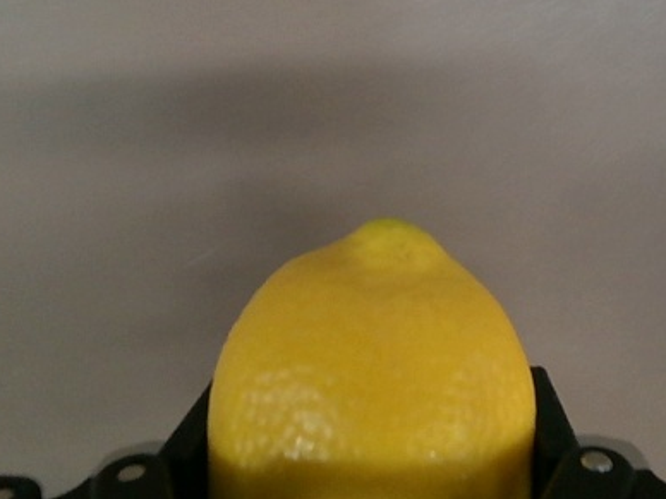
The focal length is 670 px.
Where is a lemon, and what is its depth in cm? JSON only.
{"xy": [373, 408], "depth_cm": 11.4}
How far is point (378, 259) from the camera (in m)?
0.14
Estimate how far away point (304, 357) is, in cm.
11.9
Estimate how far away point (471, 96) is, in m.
0.26
